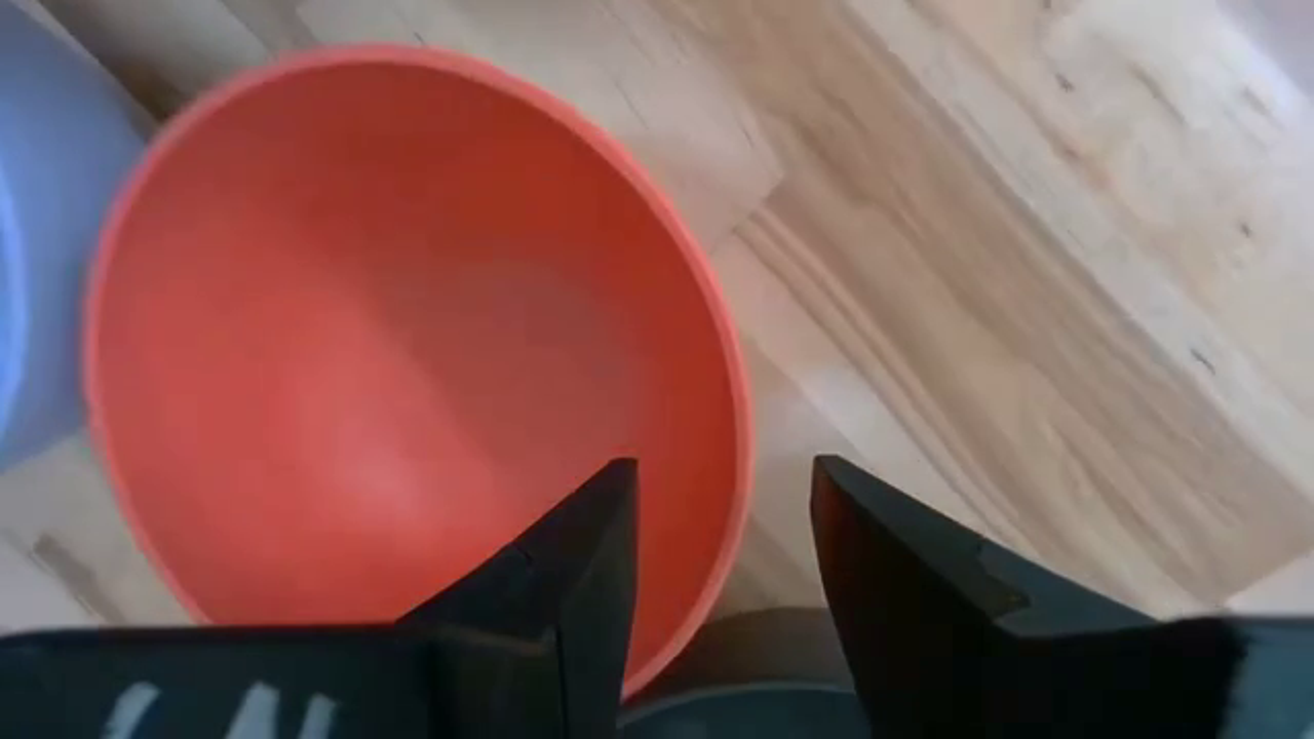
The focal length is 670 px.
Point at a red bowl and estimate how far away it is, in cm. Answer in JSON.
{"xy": [413, 325], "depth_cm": 19.6}
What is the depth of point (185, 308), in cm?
15.5
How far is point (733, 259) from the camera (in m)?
0.186
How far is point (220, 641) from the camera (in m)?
0.035
